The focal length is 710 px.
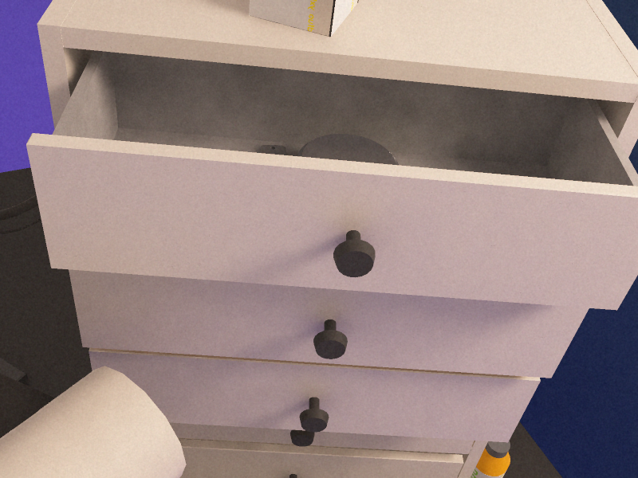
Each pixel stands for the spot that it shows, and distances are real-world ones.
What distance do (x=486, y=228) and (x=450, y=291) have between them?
63 mm

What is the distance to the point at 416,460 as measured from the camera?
0.871 metres

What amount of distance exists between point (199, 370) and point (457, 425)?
10.40 inches

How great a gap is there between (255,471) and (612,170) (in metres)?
0.578

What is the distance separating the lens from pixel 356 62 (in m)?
0.520

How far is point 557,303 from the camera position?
524 mm

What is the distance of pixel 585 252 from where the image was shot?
1.603 ft

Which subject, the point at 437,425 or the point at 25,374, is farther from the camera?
the point at 25,374

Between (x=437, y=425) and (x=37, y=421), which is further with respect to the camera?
(x=437, y=425)

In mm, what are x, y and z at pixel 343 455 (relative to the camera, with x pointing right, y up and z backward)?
(30, -265, -863)

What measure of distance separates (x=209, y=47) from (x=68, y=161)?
140mm

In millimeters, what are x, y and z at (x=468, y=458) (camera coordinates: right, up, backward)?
(188, -277, -889)

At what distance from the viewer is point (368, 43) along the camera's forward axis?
21.03 inches

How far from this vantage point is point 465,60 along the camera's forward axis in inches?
20.92

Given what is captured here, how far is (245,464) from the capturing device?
0.876 meters

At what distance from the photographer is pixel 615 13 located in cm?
113.1

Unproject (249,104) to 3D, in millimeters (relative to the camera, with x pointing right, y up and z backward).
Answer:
(-61, 117, -615)

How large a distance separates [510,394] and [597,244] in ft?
0.785

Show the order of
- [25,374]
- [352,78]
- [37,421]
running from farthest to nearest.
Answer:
[25,374]
[352,78]
[37,421]

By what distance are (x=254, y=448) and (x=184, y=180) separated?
1.655ft

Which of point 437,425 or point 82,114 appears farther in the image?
point 437,425

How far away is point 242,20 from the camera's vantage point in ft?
1.771

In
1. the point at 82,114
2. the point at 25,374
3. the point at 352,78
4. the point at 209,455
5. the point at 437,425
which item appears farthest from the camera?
the point at 25,374
